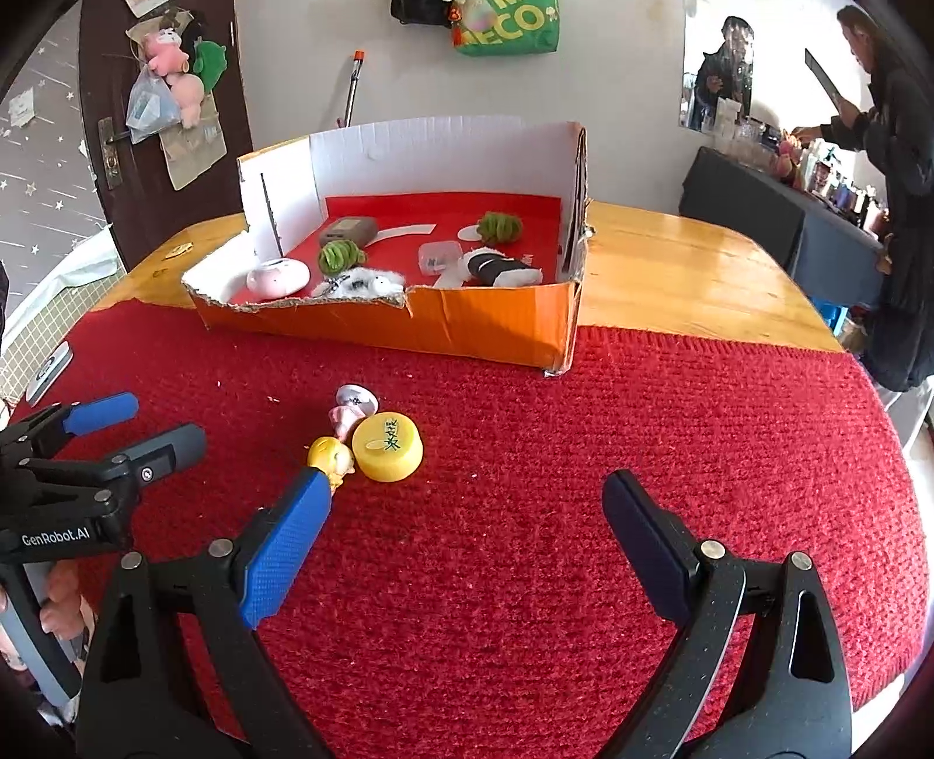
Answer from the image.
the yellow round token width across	0.028 metres
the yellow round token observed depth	0.146 metres
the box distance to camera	0.295 metres
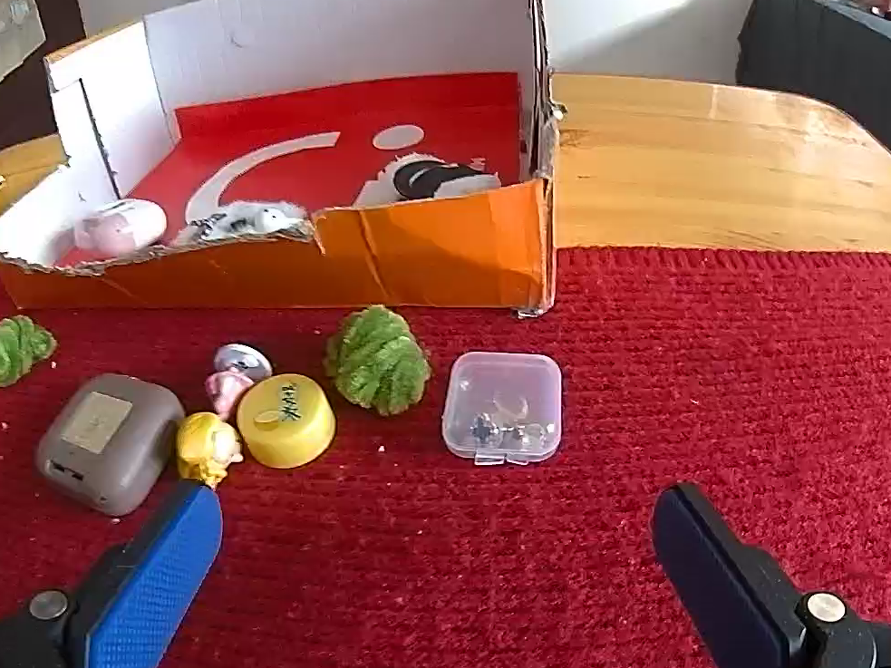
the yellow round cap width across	0.029 metres
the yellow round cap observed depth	0.165 metres
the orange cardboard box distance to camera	0.184 metres
